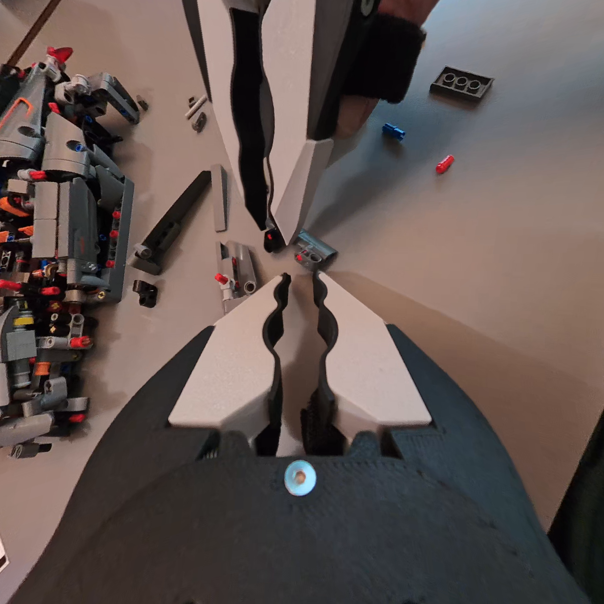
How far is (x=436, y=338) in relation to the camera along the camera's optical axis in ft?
0.447

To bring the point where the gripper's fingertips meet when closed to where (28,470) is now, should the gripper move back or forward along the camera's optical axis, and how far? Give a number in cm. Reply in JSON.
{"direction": "forward", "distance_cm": 2.3}

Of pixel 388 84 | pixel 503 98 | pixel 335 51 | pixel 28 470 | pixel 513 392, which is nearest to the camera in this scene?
pixel 335 51

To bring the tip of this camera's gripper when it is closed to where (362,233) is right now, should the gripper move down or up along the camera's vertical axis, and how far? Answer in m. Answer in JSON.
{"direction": "up", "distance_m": 0.027}

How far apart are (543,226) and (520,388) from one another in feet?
0.282

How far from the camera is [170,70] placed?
22.7cm

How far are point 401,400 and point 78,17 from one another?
481 mm

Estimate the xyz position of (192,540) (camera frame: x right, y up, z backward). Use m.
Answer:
(-0.018, -0.039, -0.042)

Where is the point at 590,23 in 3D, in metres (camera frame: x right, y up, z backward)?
(0.172, 0.166, -0.151)

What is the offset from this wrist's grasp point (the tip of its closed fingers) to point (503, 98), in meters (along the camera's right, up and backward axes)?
(0.123, 0.108, -0.002)

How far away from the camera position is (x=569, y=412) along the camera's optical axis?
0.385 ft

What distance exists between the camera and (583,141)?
0.139 m

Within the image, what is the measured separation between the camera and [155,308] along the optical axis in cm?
17.9

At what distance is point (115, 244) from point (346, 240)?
0.173 metres

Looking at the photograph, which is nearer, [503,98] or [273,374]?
[273,374]

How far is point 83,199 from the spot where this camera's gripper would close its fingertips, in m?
0.154

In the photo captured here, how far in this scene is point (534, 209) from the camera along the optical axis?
0.138 meters

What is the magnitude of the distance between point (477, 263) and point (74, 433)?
277 mm

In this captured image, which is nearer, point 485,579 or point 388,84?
point 485,579

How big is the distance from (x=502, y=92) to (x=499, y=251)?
0.340ft

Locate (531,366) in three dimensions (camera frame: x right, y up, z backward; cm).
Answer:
(11.3, -3.1, -12.4)

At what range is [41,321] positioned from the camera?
0.164 m

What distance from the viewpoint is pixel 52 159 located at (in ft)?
0.537

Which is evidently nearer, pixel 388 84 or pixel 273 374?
pixel 273 374

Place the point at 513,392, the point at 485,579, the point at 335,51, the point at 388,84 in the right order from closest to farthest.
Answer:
the point at 485,579 < the point at 335,51 < the point at 388,84 < the point at 513,392

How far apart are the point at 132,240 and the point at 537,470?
28.1 centimetres

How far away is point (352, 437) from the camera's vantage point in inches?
2.80
